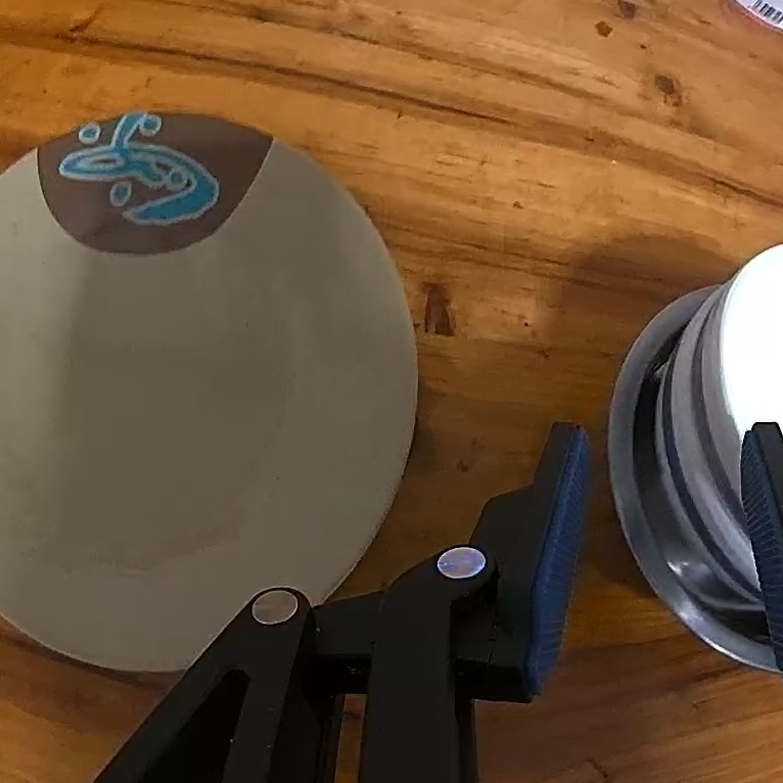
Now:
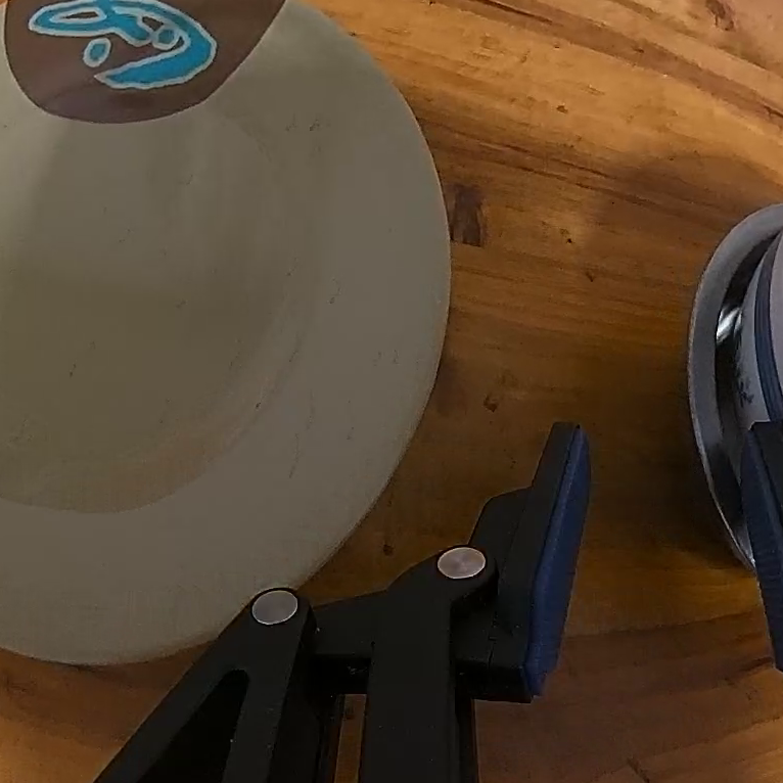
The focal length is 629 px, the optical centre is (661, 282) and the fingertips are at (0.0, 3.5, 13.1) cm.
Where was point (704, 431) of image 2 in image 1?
[624, 497]
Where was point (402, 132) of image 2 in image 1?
[373, 256]
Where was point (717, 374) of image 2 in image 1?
[636, 446]
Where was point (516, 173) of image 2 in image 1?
[478, 268]
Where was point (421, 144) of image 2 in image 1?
[389, 265]
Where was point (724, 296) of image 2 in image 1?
[644, 377]
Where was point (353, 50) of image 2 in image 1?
[330, 186]
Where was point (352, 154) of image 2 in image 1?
[335, 276]
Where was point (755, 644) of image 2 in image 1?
[704, 659]
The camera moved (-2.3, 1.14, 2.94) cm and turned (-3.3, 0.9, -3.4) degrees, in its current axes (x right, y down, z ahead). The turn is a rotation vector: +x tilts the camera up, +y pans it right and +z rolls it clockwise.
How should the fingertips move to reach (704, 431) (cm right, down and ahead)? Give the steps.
In image 1: (624, 497)
Lens distortion: small
With the camera's turn undone = (624, 497) rotated by (3.3, -0.9, 3.4) degrees = (603, 455)
Disparity in x = 603 - 704 = -101 px
Pixels from centre = 603 - 661 = -58 px
Depth = (focal length * move right - pixels from centre * move ahead) / disparity = (629 * (-2.3) - (-58) * 2.94) / (-101) = (-1446.7 - (-170.52)) / (-101) = -1276.18 / (-101) = 12.6 cm
Right of the camera = (x - centre x) * depth / focal length = (704 - 661) * 12.6 / 629 = 0.9 cm
Down from the camera = (y - centre y) * depth / focal length = (431 - 282) * 12.6 / 629 = 3.0 cm
Offset = (right, down, depth) - fingertips = (0.9, 3.0, 12.6) - (0.0, 3.5, 13.1) = (0.9, -0.5, -0.5) cm
If I closed now, would that point be between the fingertips? yes
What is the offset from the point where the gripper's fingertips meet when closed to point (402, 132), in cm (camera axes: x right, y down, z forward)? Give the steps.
In image 1: (373, 256)
Lens distortion: too large to triangulate
Depth ≈ 12.4 cm
Right of the camera ≈ -5.6 cm
Down from the camera ≈ -3.2 cm
Offset = (right, down, depth) - fingertips = (-5.6, -3.2, 12.4) - (0.0, 3.5, 13.1) = (-5.6, -6.7, -0.7) cm
If I closed now, would that point be between the fingertips? no
